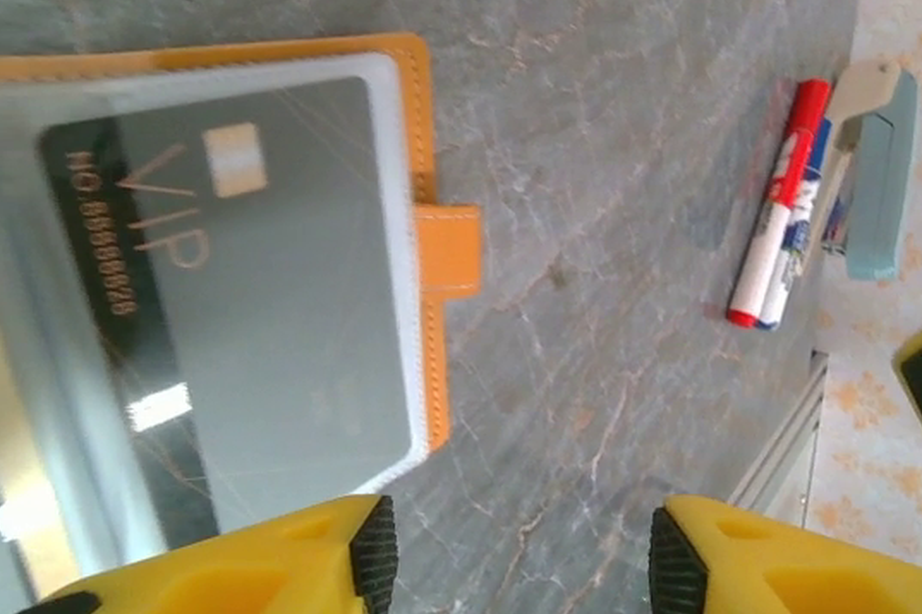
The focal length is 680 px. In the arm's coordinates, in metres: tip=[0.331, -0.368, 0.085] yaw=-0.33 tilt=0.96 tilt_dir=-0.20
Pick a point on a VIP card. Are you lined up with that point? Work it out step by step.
VIP card: pixel (232, 316)
Going straight down, the gripper lands at: (270, 404)
Error right in the image: about -0.005 m
Error up in the image: about 0.020 m
Image right, in the arm's axes = (cos(yaw), sin(yaw)) = (cos(-0.33), sin(-0.33)) = (0.946, -0.324)
Image up, in the arm's axes = (-sin(yaw), cos(yaw)) = (0.324, 0.946)
Move = error right * image right + error up * image up = -0.005 * (0.946, -0.324) + 0.020 * (0.324, 0.946) = (0.002, 0.021) m
Goal = tip + move = (0.331, -0.368) + (0.002, 0.021) = (0.333, -0.347) m
Length of the move = sqrt(0.002^2 + 0.021^2) = 0.021 m
Lined up (within 0.02 m)? 0.021 >= 0.02, so no
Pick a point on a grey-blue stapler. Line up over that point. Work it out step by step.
Grey-blue stapler: pixel (874, 172)
Going straight down, the gripper lands at: (270, 404)
Error right in the image: about 0.386 m
Error up in the image: about -0.019 m, after correcting for the viewing angle (in raw pixels, the point is above the landing spot)
Image right, in the arm's axes = (cos(yaw), sin(yaw)) = (cos(-0.33), sin(-0.33)) = (0.946, -0.324)
Image up, in the arm's axes = (-sin(yaw), cos(yaw)) = (0.324, 0.946)
Move = error right * image right + error up * image up = 0.386 * (0.946, -0.324) + (-0.019) * (0.324, 0.946) = (0.359, -0.143) m
Goal = tip + move = (0.331, -0.368) + (0.359, -0.143) = (0.690, -0.511) m
Length of the move = sqrt(0.359^2 + (-0.143)^2) = 0.386 m
Already lined up (within 0.02 m)? 0.386 >= 0.02, so no
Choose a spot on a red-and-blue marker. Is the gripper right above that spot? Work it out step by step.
Red-and-blue marker: pixel (780, 227)
Going straight down, the gripper lands at: (270, 404)
Error right in the image: about 0.303 m
Error up in the image: about -0.038 m, after correcting for the viewing angle (in raw pixels, the point is above the landing spot)
Image right, in the arm's axes = (cos(yaw), sin(yaw)) = (cos(-0.33), sin(-0.33)) = (0.946, -0.324)
Image up, in the arm's axes = (-sin(yaw), cos(yaw)) = (0.324, 0.946)
Move = error right * image right + error up * image up = 0.303 * (0.946, -0.324) + (-0.038) * (0.324, 0.946) = (0.274, -0.134) m
Goal = tip + move = (0.331, -0.368) + (0.274, -0.134) = (0.605, -0.502) m
Length of the move = sqrt(0.274^2 + (-0.134)^2) = 0.305 m
Lined up (within 0.02 m)? 0.305 >= 0.02, so no
